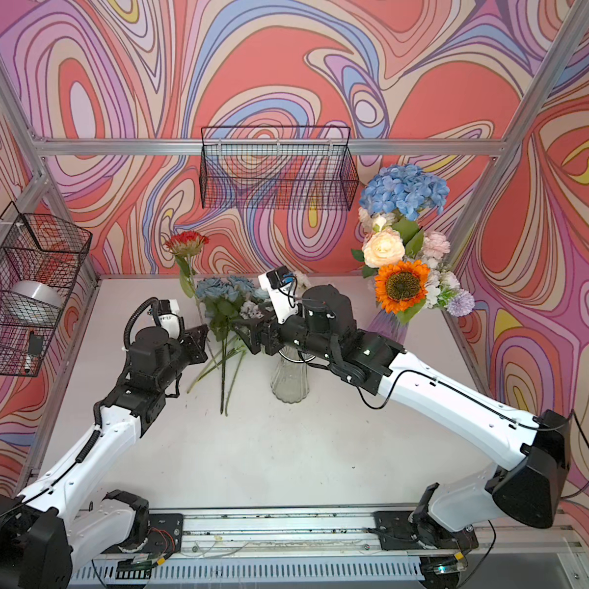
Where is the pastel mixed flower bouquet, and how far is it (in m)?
(443, 291), 0.791 m
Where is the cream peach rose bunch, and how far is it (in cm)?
(384, 246), 72.7 cm
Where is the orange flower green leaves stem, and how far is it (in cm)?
(401, 288), 68.2 cm
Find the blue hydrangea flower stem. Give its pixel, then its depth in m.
(406, 189), 0.754 m
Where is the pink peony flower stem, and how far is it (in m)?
(436, 245), 0.858 m
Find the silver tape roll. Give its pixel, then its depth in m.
(36, 302), 0.712 m
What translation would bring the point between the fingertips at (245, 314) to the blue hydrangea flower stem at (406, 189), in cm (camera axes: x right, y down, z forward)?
33.6, -26.2, 4.5
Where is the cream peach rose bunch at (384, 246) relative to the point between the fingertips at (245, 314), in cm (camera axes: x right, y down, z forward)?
27.9, -13.8, 1.8
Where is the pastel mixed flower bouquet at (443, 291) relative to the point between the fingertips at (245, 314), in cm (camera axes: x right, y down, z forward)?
43.5, -4.9, 8.2
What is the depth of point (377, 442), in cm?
86.9
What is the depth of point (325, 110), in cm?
89.6
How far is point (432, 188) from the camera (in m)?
0.77
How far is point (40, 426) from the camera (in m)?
0.94
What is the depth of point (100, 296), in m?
1.19
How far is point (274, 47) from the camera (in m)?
0.80
